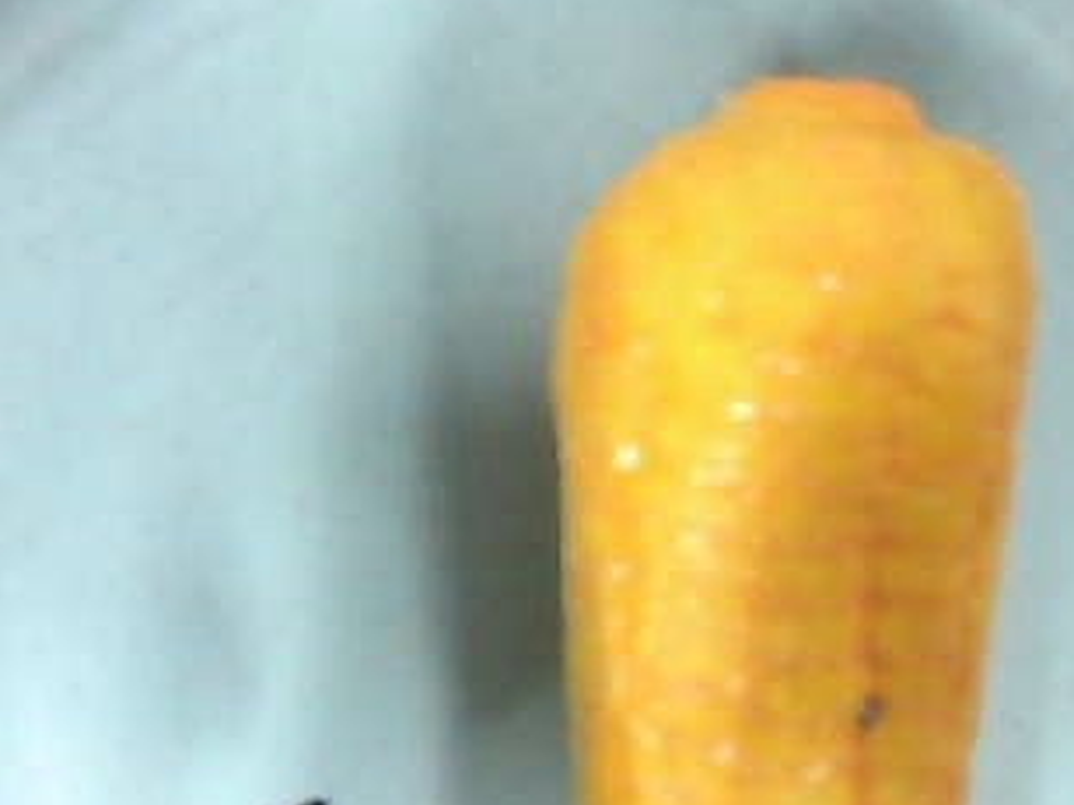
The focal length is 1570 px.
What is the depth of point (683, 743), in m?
0.13
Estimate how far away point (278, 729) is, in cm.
15.9
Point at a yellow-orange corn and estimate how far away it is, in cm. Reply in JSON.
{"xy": [788, 348], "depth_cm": 12.3}
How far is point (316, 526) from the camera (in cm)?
15.7
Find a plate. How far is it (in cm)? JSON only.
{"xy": [131, 89], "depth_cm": 14.8}
